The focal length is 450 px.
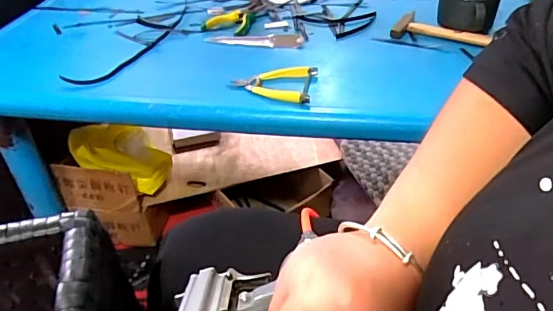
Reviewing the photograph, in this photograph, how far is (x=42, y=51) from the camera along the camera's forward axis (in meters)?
0.834

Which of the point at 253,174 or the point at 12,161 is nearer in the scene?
the point at 12,161

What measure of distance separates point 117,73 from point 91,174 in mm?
304

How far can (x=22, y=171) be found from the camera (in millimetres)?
919

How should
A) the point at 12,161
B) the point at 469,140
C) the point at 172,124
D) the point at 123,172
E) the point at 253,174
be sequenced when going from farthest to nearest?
the point at 253,174, the point at 123,172, the point at 12,161, the point at 172,124, the point at 469,140

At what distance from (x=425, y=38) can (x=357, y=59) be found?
0.458 feet

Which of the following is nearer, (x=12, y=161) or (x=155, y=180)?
(x=12, y=161)

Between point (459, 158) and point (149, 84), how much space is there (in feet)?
1.793

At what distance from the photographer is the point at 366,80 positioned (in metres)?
0.703

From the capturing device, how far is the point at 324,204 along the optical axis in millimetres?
1104

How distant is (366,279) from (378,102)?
436 millimetres

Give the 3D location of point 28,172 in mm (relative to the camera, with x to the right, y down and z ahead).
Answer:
(-495, 32, 923)

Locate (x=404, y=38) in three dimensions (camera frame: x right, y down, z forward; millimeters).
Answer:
(237, -216, 805)

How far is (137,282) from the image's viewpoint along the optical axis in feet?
3.451

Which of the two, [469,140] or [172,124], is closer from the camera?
[469,140]

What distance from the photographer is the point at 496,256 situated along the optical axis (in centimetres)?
19.9

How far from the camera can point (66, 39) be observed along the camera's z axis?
34.16 inches

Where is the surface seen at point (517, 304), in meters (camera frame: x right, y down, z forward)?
(0.097, 0.060, 0.180)

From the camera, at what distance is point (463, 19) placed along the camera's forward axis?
2.538 feet

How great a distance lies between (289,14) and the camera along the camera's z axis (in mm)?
923

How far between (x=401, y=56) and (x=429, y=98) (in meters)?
0.161

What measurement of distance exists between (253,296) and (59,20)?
0.850 meters

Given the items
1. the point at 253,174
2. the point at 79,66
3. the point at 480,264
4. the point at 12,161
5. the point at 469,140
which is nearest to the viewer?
the point at 480,264
